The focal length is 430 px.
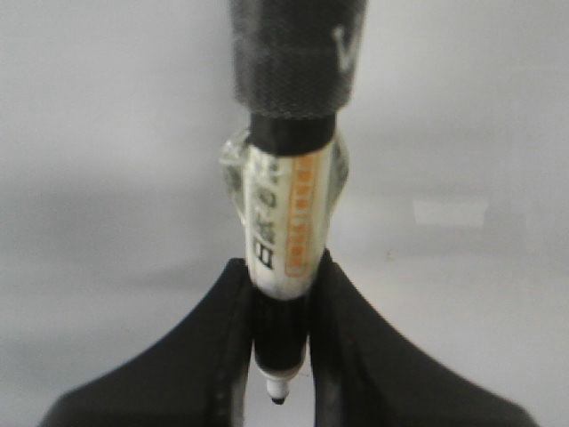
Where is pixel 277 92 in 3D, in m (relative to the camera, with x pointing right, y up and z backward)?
(-0.001, 0.016, -0.067)

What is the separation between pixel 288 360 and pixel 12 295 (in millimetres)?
109

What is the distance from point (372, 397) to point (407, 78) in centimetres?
7.9

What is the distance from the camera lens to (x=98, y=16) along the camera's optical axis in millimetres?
107

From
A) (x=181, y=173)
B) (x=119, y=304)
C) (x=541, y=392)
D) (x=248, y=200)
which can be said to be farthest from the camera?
(x=541, y=392)

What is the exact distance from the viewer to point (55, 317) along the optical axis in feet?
0.549

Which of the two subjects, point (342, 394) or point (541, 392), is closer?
point (342, 394)

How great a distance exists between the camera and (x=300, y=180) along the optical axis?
0.262ft

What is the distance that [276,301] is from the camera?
0.101 m

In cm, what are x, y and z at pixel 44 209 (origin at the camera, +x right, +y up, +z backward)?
(-7.6, -0.5, -13.9)

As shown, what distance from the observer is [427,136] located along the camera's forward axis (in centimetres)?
12.1

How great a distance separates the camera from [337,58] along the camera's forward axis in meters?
0.065

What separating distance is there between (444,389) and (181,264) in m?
0.106

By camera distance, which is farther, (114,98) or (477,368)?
(477,368)

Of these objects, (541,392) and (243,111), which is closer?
(243,111)

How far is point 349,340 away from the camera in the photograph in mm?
79

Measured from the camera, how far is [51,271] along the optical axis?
0.505ft

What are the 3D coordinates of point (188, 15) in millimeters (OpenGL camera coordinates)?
(-24, 43, -107)

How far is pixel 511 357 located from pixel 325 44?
0.165 metres

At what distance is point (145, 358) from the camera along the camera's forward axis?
0.230ft

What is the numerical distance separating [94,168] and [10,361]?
4.26 inches

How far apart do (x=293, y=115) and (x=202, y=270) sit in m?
0.098

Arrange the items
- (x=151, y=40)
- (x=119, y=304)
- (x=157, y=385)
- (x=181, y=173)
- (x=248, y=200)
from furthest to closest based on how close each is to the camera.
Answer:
1. (x=119, y=304)
2. (x=181, y=173)
3. (x=151, y=40)
4. (x=248, y=200)
5. (x=157, y=385)
